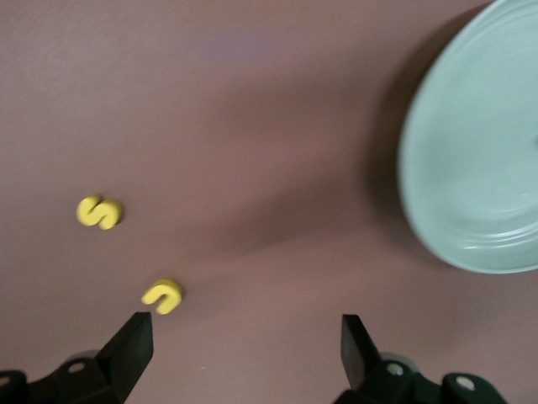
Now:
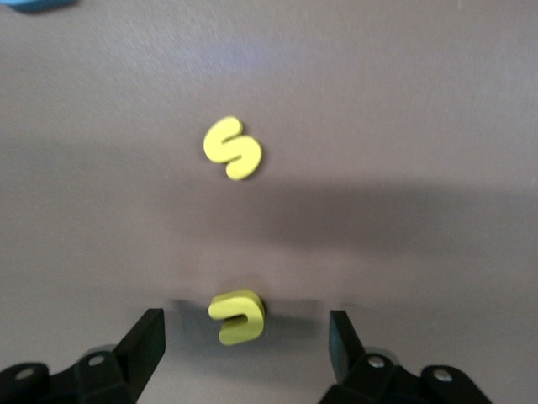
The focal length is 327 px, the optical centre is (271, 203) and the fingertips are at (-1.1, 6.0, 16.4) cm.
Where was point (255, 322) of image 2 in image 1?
[174, 295]
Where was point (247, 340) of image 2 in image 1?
[174, 308]
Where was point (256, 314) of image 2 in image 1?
[172, 291]
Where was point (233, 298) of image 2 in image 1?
[154, 287]
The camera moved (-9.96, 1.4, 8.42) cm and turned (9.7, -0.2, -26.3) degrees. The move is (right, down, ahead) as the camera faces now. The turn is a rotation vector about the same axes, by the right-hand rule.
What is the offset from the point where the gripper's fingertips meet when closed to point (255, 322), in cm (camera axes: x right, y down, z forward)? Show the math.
Match in image 1: (174, 295)
Lens distortion: small
Without the rotation = (174, 295) rotated by (-9.7, 0.2, 26.3) degrees = (125, 299)
Parallax in x = 125 - 255 = -130 px
Pixels from centre = 125 - 271 = -146 px
Depth = (focal length · move right - pixels from centre · move ahead) / parallax = (327 · (-9.96) - (-146) · 8.42) / (-130) = (-3256.92 - (-1229.32)) / (-130) = -2027.6 / (-130) = 15.6 cm
Right of the camera = (x - centre x) · depth / focal length = (255 - 271) · 15.6 / 327 = -0.8 cm
Down from the camera = (y - centre y) · depth / focal length = (322 - 203) · 15.6 / 327 = 5.7 cm
From the fingertips = (right, down, depth) - fingertips = (-0.8, 5.7, 15.6) - (-1.1, 6.0, 16.4) = (0.3, -0.3, -0.8) cm
If I closed now, would that point be between the fingertips? yes
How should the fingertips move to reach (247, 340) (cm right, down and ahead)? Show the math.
Match in image 1: (174, 308)
Lens distortion: small
Without the rotation = (174, 308) rotated by (-9.7, 0.2, 26.3) degrees = (118, 312)
Parallax in x = 118 - 247 = -129 px
Pixels from centre = 118 - 271 = -153 px
Depth = (focal length · move right - pixels from centre · move ahead) / parallax = (327 · (-9.96) - (-153) · 8.42) / (-129) = (-3256.92 - (-1288.26)) / (-129) = -1968.66 / (-129) = 15.3 cm
Right of the camera = (x - centre x) · depth / focal length = (247 - 271) · 15.3 / 327 = -1.1 cm
Down from the camera = (y - centre y) · depth / focal length = (340 - 203) · 15.3 / 327 = 6.4 cm
From the fingertips = (right, down, depth) - fingertips = (-1.1, 6.4, 15.3) - (-1.1, 6.0, 16.4) = (0.0, 0.4, -1.1) cm
If I closed now, would that point be between the fingertips? yes
